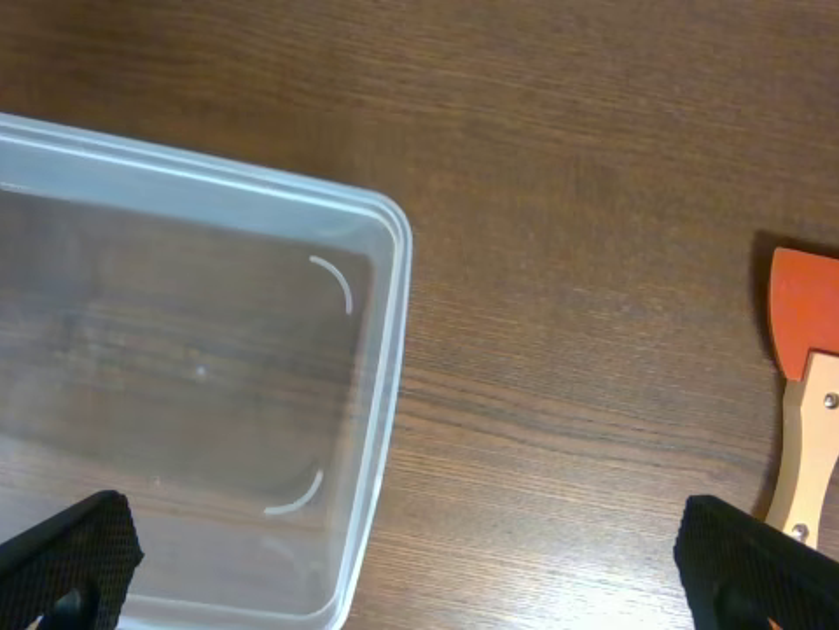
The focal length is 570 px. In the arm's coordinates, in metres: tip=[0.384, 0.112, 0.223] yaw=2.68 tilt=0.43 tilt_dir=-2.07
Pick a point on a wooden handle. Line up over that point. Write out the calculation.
Wooden handle: pixel (822, 401)
Spot straight below the gripper: (394, 373)
Offset right in the picture ≈ 0.238 m
Offset up in the picture ≈ -0.012 m
Picture right, in the arm's axes = (cos(yaw), sin(yaw)) = (cos(2.68), sin(2.68)) = (-0.895, 0.445)
Picture up, in the arm's axes = (-sin(yaw), cos(yaw)) = (-0.445, -0.895)
Move = offset right × picture right + offset up × picture up = 0.238 × (-0.895, 0.445) + (-0.012) × (-0.445, -0.895) = (-0.208, 0.117) m
Target = tip + move = (0.384, 0.112) + (-0.208, 0.117) = (0.176, 0.229) m
Distance to move = √((-0.208)² + 0.117²) = 0.239 m
Lined up before the move (within 0.02 m)? 0.239 ≥ 0.02, so no
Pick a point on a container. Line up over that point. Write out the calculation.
Container: pixel (128, 298)
Spot straight below the gripper: (394, 373)
Offset right in the picture ≈ -0.153 m
Offset up in the picture ≈ 0.042 m
Picture right, in the arm's axes = (cos(yaw), sin(yaw)) = (cos(2.68), sin(2.68)) = (-0.895, 0.445)
Picture up, in the arm's axes = (-sin(yaw), cos(yaw)) = (-0.445, -0.895)
Move = offset right × picture right + offset up × picture up = -0.153 × (-0.895, 0.445) + 0.042 × (-0.445, -0.895) = (0.118, -0.106) m
Target = tip + move = (0.384, 0.112) + (0.118, -0.106) = (0.502, 0.006) m
Distance to move = √(0.118² + (-0.106)²) = 0.159 m
Lined up before the move (within 0.02 m)? 0.159 ≥ 0.02, so no
